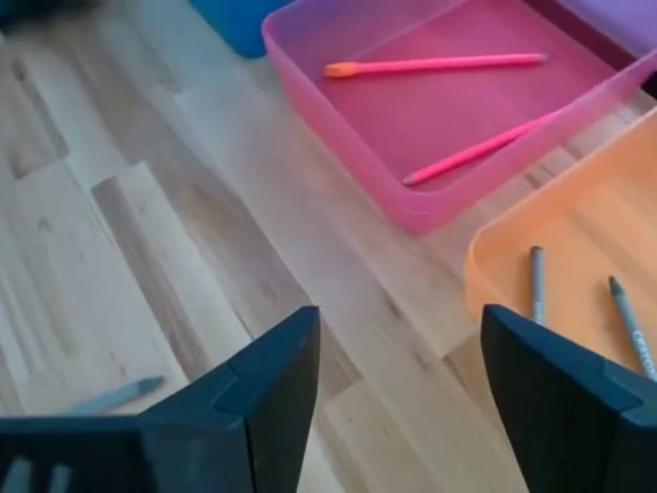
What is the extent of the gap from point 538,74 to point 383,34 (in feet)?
0.460

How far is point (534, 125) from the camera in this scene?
335 mm

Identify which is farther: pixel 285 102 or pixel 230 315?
pixel 285 102

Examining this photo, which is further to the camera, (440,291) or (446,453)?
(440,291)

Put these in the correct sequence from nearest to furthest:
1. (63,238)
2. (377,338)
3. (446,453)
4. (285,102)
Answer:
(446,453) < (377,338) < (63,238) < (285,102)

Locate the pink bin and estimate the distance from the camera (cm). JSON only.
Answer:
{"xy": [467, 102], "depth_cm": 35.5}

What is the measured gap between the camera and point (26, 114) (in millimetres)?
384

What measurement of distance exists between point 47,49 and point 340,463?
430 millimetres

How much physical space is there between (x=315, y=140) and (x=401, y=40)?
133 millimetres

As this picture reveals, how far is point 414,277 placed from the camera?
29.3 cm

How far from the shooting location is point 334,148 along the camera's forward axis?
329 mm

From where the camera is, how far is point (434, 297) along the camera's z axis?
286mm

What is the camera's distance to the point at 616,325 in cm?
26.5

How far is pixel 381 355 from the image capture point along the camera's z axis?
272 millimetres

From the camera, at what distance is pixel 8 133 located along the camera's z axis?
0.376 m

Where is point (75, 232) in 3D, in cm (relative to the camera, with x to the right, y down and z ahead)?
(-17.9, -1.0, 32.9)

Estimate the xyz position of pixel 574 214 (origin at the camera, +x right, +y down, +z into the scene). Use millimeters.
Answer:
(174, -23, 300)

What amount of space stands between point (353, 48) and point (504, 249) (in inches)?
8.82
